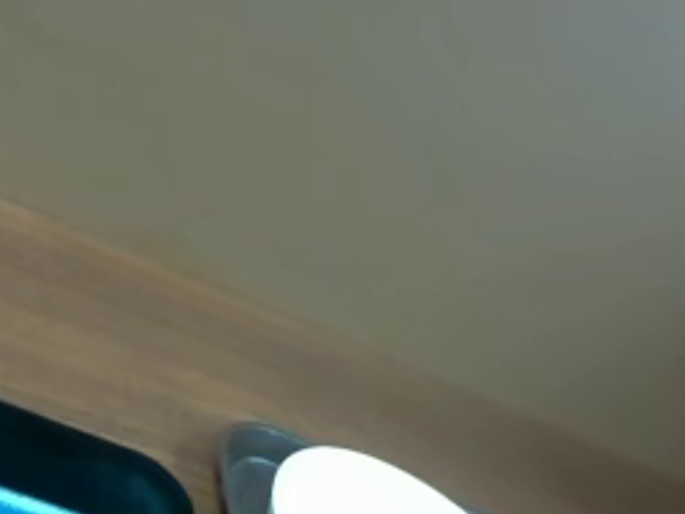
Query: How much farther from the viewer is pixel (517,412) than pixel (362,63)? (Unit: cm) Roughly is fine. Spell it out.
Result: Twenty centimetres.
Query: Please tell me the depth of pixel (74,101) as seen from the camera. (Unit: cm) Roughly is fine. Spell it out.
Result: Fifty-seven centimetres.
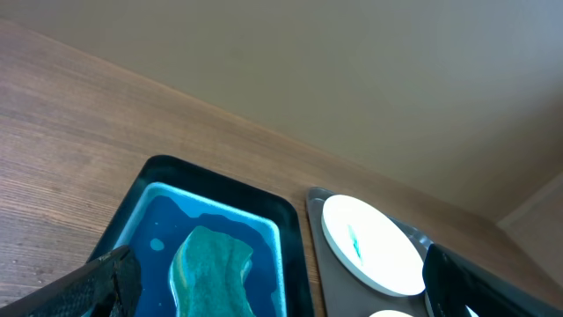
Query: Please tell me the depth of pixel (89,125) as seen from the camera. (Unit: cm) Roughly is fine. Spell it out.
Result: Thirty-six centimetres.
